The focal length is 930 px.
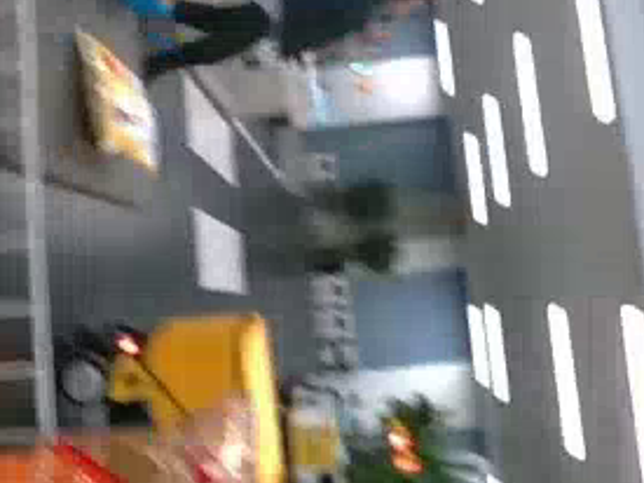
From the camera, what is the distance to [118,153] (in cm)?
145.2

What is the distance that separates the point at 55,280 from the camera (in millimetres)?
3318

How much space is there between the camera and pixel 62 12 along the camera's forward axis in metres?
1.313

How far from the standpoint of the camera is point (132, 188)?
1519 millimetres

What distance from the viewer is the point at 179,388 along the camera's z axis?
3243 millimetres

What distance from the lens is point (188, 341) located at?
10.951 ft

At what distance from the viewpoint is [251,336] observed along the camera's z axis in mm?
3344
